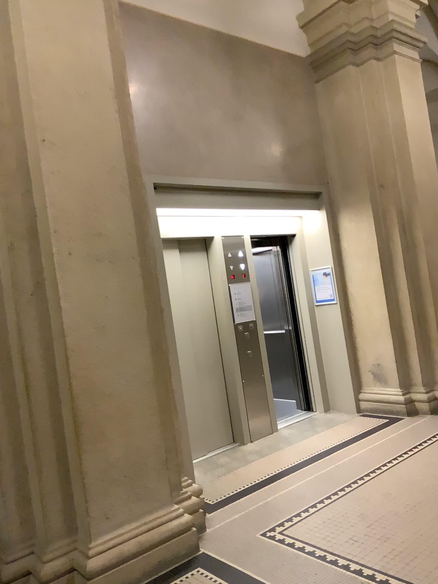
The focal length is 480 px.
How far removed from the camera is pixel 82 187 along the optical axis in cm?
289

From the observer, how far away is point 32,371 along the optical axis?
2.82 meters

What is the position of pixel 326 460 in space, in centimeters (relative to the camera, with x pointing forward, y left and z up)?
(418, -93, -151)

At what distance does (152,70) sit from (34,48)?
175 cm

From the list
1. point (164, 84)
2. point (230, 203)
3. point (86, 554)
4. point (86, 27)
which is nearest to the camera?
point (86, 554)

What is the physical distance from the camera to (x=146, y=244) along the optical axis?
3285 millimetres

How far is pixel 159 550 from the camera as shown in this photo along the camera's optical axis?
2838mm

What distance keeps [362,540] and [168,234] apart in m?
2.94

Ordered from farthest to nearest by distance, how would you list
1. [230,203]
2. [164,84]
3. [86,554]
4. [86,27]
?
[230,203], [164,84], [86,27], [86,554]

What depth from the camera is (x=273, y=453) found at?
15.0ft

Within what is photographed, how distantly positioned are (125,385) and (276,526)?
4.42 feet

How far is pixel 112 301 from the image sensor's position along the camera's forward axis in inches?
116

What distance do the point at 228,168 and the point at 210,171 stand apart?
0.80 feet

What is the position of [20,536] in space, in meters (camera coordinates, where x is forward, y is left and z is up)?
(2.83, 1.15, -1.46)

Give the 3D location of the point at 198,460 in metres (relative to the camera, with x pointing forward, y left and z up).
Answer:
(4.58, 0.18, -1.66)

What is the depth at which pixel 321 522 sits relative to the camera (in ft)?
10.2

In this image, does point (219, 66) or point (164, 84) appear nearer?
point (164, 84)

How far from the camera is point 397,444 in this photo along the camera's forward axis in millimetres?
4324

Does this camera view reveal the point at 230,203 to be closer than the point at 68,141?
No

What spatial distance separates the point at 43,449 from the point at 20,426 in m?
0.20

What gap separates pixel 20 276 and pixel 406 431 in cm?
377

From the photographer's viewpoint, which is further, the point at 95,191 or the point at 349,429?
the point at 349,429

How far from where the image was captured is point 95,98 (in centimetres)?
303
